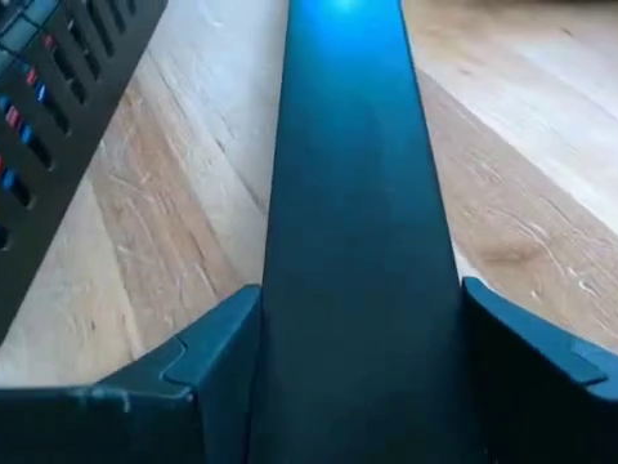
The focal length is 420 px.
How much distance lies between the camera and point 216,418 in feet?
0.222

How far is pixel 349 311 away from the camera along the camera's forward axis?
91 mm

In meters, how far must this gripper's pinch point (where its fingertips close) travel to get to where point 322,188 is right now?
0.032

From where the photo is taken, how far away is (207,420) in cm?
6.4

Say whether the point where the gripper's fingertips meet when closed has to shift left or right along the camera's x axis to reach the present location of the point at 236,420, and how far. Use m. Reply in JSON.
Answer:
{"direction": "left", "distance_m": 0.028}

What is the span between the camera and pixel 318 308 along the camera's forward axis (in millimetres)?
91

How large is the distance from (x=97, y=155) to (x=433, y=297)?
14.6 cm

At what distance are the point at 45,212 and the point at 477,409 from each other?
14.5 centimetres

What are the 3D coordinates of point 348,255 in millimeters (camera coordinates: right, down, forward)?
(9, 6, 99)

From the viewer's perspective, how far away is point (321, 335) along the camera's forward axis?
8.8 cm

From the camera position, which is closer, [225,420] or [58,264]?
[225,420]

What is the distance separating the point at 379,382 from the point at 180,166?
0.119 m

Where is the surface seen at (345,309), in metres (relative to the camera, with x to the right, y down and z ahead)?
(0.008, 0.017, 0.091)

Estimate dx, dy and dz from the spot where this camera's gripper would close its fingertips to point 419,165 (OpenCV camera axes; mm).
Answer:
(16, -37, 5)

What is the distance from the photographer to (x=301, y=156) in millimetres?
116

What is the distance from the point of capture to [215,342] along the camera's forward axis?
0.072 metres

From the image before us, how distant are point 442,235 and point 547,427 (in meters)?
0.047

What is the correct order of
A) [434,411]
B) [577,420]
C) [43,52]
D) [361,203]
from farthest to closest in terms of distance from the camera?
[43,52], [361,203], [434,411], [577,420]

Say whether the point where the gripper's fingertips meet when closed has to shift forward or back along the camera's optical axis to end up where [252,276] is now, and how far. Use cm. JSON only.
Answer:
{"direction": "forward", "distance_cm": 2.9}

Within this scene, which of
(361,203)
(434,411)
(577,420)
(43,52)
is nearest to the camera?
(577,420)

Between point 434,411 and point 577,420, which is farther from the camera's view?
point 434,411

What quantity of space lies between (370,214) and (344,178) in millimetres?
13

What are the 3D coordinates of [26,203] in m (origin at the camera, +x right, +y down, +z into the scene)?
(-0.092, -0.009, 0.138)

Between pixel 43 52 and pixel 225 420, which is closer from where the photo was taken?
pixel 225 420

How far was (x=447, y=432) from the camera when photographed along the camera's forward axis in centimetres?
7.9

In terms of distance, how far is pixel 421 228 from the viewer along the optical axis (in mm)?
102

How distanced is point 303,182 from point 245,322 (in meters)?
0.043
